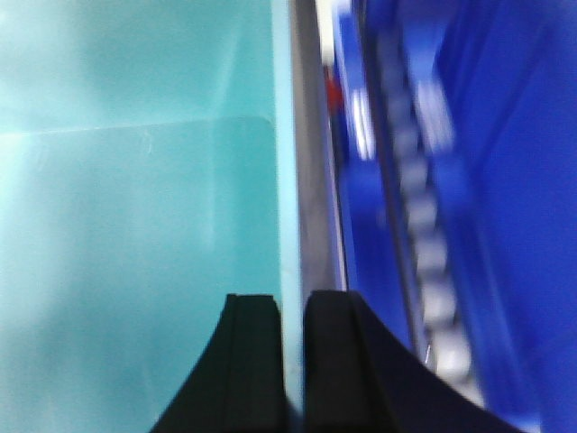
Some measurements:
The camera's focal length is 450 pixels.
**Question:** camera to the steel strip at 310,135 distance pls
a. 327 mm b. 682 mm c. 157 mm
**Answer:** a.

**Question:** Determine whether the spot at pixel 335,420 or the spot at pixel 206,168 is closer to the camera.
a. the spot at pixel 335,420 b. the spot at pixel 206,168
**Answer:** a.

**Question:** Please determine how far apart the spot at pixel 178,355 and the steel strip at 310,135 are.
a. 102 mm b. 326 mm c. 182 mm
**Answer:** c.

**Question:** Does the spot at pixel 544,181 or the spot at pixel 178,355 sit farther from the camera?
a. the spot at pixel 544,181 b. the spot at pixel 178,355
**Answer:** a.

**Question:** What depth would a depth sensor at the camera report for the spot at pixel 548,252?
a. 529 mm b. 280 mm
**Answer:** b.

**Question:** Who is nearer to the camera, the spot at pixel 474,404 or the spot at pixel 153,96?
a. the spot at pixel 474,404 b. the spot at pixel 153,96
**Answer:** a.

